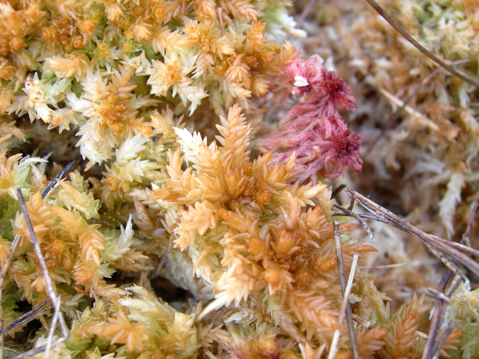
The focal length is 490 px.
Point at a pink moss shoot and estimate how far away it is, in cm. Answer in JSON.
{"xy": [317, 124], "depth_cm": 11.6}
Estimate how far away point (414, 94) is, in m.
0.14
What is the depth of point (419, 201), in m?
0.15
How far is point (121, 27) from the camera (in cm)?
11.0
